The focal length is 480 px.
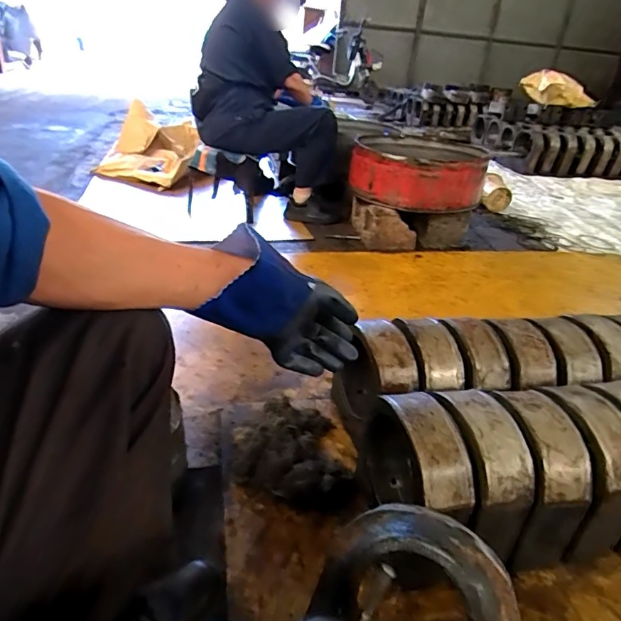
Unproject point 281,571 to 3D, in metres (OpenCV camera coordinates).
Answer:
(-0.047, 0.414, 0.754)

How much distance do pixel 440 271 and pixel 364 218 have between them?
46.3 centimetres

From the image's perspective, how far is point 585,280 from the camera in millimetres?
1976

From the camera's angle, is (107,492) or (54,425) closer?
(54,425)

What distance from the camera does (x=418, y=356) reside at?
3.018ft

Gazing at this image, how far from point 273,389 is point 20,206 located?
855 mm

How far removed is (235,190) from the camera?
2585 millimetres

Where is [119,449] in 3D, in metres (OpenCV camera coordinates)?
(-0.179, 0.130, 0.445)

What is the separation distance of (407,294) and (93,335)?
1405mm

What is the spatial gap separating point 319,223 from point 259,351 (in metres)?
1.264

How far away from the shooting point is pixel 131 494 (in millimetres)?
502

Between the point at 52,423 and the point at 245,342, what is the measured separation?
948mm

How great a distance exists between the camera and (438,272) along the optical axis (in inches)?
75.09

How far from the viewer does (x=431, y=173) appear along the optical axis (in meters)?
1.863

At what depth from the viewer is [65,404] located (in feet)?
1.297

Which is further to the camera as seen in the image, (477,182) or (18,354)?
(477,182)

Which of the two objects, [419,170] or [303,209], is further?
[303,209]

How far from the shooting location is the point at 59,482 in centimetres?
39.9

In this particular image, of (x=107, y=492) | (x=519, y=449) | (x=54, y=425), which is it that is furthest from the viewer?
(x=519, y=449)

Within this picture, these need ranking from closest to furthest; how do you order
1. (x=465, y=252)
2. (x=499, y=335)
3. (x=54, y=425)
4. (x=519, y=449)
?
(x=54, y=425)
(x=519, y=449)
(x=499, y=335)
(x=465, y=252)

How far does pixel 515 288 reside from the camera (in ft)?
6.007

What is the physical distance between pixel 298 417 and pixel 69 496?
2.098 ft

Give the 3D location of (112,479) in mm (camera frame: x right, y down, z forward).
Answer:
(-190, 162, 457)
